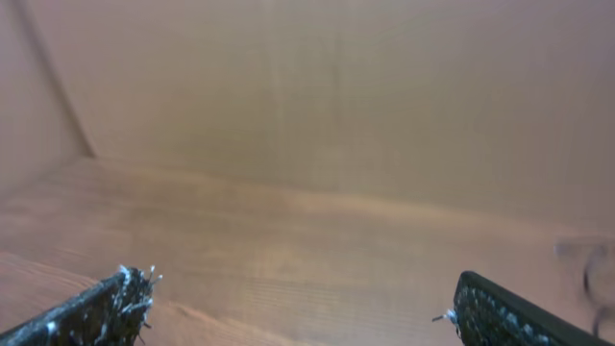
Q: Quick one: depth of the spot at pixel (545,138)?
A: 559 mm
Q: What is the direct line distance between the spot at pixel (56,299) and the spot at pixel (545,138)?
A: 927 mm
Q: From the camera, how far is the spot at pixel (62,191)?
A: 855 mm
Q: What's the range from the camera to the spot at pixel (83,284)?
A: 578 mm
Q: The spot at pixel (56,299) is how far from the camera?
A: 553 mm
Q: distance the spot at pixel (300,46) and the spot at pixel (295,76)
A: 62 mm
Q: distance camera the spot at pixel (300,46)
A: 615 mm
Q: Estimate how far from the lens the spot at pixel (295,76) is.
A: 653 mm
